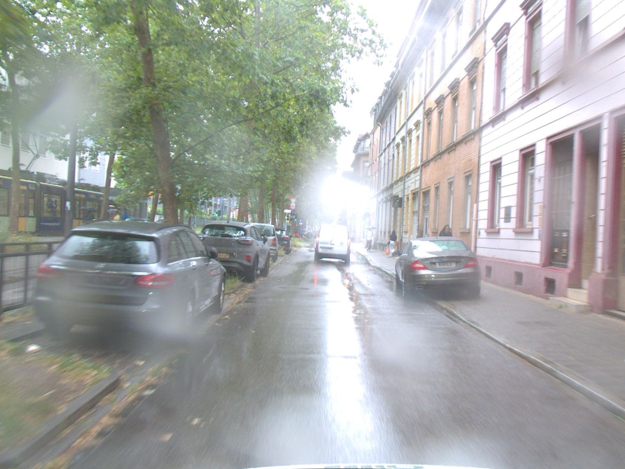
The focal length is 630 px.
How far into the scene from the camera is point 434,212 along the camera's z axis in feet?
93.2

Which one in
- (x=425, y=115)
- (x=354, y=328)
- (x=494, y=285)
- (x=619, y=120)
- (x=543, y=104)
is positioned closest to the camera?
(x=354, y=328)

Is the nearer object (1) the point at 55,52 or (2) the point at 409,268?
(1) the point at 55,52

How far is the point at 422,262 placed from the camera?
14.3 m

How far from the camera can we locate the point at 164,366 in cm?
687

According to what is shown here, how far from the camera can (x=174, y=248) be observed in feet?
24.4

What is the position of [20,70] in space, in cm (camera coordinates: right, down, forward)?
(-296, -158, 654)

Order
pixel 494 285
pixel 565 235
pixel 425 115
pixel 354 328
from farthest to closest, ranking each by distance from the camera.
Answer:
pixel 425 115 → pixel 494 285 → pixel 565 235 → pixel 354 328

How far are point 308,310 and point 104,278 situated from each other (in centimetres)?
515

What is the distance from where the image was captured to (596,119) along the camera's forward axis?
11.7 meters

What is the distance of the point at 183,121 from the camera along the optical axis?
1378cm

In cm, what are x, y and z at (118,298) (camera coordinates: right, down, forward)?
(-222, 70, 735)

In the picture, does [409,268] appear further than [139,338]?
Yes

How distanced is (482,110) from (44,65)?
16.4 meters

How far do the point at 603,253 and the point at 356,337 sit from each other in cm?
520

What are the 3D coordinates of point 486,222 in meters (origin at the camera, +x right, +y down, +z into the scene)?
(5.39, -0.35, 19.32)

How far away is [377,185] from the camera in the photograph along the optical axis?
184 feet

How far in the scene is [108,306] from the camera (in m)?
7.37

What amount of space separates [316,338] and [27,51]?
503cm

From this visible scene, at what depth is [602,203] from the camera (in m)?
11.3

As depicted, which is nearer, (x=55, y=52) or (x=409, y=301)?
(x=55, y=52)

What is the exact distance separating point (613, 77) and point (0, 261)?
10.2 m

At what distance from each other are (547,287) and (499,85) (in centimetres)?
753
